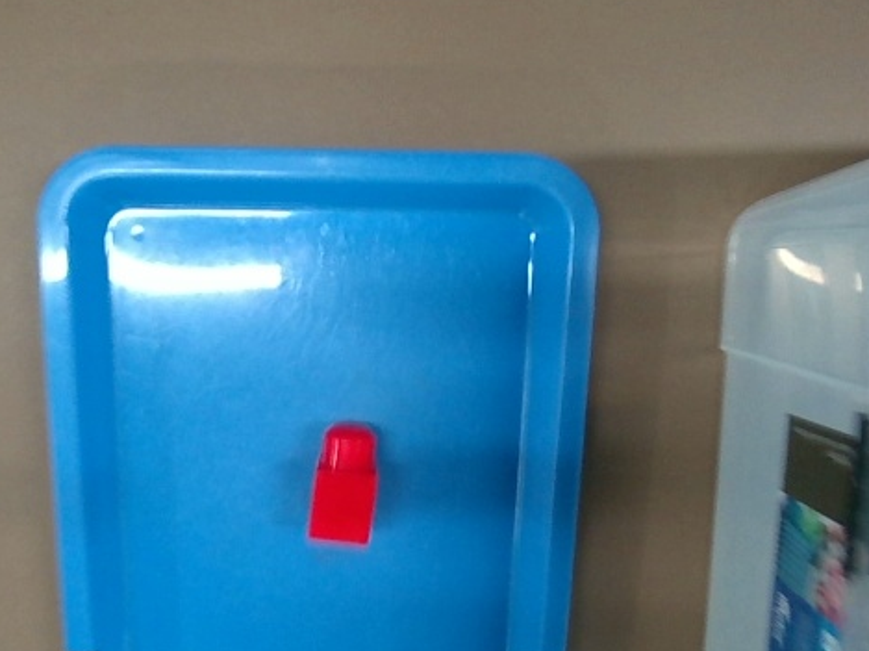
What's the spatial distance between the red block at (347, 486) and the blue tray at (202, 384)?
Options: 144 mm | 331 mm | 95 mm | 219 mm

95 mm

The red block width?
Options: 15 mm | 32 mm | 137 mm | 66 mm

32 mm

i need the depth for the red block
Options: 354 mm | 1256 mm | 2367 mm | 667 mm

354 mm

